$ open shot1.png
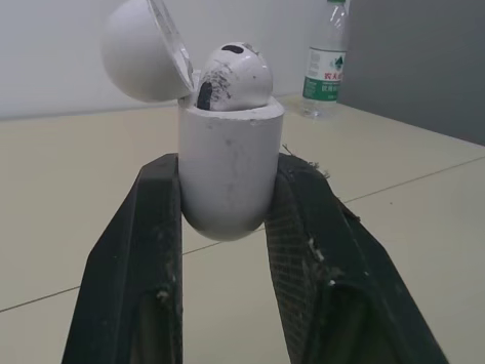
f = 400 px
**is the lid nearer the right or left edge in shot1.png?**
left

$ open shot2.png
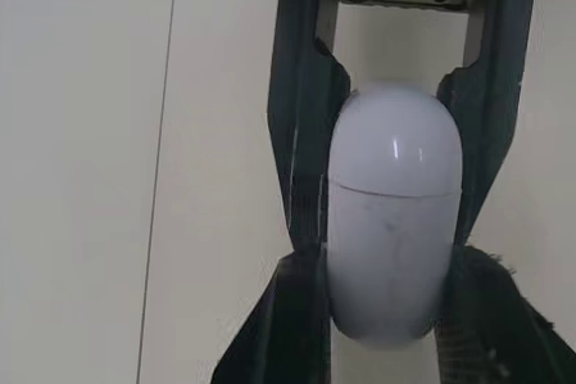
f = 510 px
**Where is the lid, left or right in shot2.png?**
right

